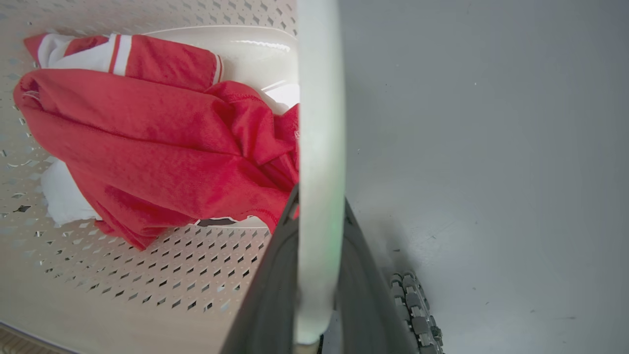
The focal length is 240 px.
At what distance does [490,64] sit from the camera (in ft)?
1.237

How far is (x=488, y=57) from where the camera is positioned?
37.7 centimetres

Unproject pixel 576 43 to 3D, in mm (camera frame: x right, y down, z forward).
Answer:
(404, -201, 342)

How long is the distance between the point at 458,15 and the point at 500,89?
13.7 centimetres

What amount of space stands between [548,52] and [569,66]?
38 millimetres

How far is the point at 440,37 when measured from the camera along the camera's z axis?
0.387 metres

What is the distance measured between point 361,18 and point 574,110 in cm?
36.7

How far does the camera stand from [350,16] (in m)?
0.403

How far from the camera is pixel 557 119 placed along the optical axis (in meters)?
0.361

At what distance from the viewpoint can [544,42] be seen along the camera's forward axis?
0.353 meters

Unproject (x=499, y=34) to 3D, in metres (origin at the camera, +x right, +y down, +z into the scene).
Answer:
(0.295, -0.221, 0.367)

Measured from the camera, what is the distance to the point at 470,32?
0.377 m

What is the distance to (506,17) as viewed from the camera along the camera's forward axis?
360 mm

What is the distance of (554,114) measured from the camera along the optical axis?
362mm

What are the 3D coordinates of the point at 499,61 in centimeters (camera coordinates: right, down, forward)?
(29.8, -18.1, 37.4)
